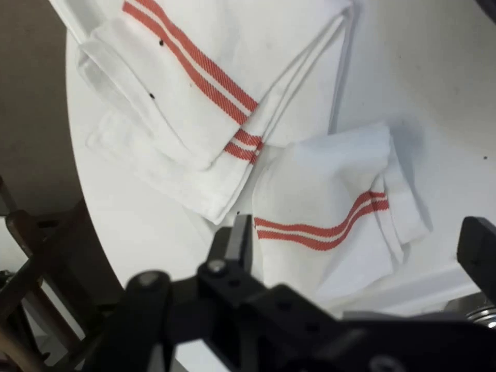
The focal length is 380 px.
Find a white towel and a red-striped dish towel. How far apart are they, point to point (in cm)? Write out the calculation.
White towel: pixel (198, 65), depth ≈ 31.3 cm
Red-striped dish towel: pixel (355, 234), depth ≈ 34.7 cm
Difference in the image plane ≈ 19.8 cm
Depth difference = 34.7 - 31.3 = 3.4 cm
Total distance = sqrt(difference in the image plane^2 + depth difference^2) = sqrt(19.8^2 + 3.4^2) = 20.1 cm
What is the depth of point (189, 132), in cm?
32.9
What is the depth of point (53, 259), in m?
0.822
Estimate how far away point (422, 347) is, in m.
0.088
